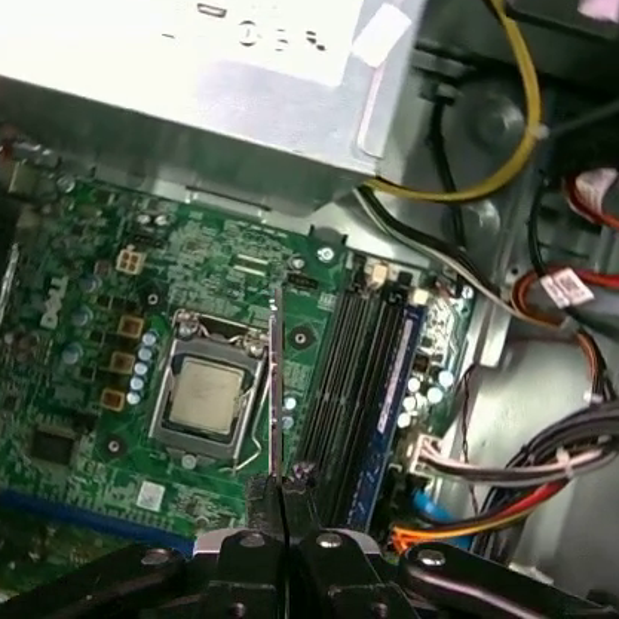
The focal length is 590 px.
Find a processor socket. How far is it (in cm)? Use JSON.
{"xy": [217, 359], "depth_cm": 28.5}
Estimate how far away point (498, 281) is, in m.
0.299
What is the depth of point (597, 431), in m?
0.236
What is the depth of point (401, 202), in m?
0.301
